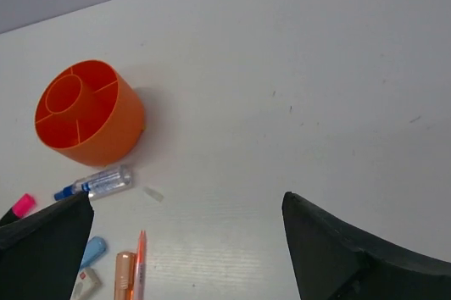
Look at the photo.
Report fingertip-to-blue eraser seen at <96, 247> range. Report lengths in cm.
About 36.9 centimetres.
Compute the distance along the gripper's forward axis from the finger tips to the orange highlighter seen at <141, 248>. Report lengths in cm.
About 11.7 centimetres.
How far am I from the white eraser seen at <86, 283>, measured at the fingertips in cm?
About 37.1 centimetres.
How big is the sideways gap from the hand to the orange highlighter, and which way in cm?
Left by 7.4 centimetres.
